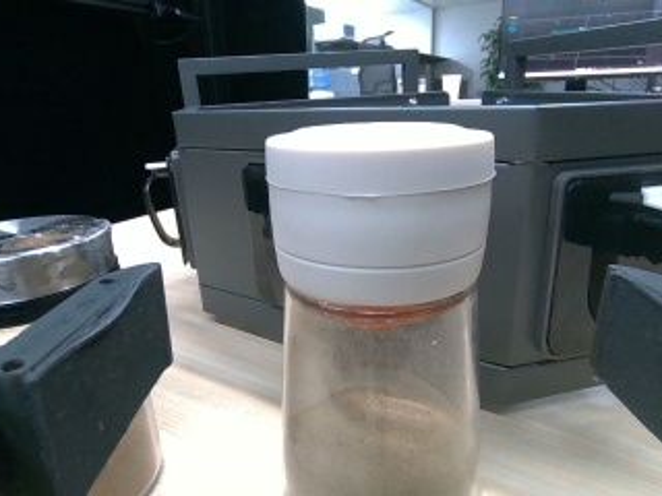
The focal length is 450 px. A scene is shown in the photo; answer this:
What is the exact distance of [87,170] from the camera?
1408 millimetres

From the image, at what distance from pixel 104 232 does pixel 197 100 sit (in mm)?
235

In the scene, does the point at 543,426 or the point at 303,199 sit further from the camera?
the point at 543,426

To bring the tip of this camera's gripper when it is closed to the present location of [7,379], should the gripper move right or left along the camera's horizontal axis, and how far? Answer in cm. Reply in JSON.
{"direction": "left", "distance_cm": 5.0}

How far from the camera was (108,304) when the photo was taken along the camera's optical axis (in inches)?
2.92

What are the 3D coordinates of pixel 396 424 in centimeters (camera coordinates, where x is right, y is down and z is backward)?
(1.6, 4.3, -10.9)

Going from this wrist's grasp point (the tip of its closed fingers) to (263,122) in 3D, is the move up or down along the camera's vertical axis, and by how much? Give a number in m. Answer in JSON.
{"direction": "up", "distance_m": 0.070}

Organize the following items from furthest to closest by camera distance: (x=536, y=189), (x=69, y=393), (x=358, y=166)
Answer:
(x=536, y=189)
(x=358, y=166)
(x=69, y=393)

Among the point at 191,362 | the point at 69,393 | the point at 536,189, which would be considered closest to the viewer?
the point at 69,393

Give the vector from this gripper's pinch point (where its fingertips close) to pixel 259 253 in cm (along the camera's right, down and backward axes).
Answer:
(-5.2, -0.4, -15.0)

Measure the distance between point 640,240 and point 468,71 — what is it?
403.2 centimetres

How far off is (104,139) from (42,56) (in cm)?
27.4

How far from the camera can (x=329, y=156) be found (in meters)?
0.092

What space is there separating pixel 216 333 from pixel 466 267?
225 millimetres

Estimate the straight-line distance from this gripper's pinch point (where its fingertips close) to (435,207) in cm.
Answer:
2.6

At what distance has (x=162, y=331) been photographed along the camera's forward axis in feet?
0.302

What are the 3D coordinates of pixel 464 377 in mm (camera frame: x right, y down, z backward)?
(34, 33, -115)

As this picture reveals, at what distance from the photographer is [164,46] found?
5.237ft

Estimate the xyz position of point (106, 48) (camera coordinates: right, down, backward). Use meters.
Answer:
(-0.707, -0.630, -1.420)

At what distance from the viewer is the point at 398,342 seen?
0.341 feet

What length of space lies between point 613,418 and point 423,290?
0.169 meters

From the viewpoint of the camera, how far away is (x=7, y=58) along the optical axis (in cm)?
119.6

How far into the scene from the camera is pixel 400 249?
0.095m

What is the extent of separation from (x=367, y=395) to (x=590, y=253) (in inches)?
4.90

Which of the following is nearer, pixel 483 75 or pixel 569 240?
pixel 569 240

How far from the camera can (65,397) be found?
61 mm

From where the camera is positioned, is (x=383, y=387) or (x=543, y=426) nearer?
(x=383, y=387)
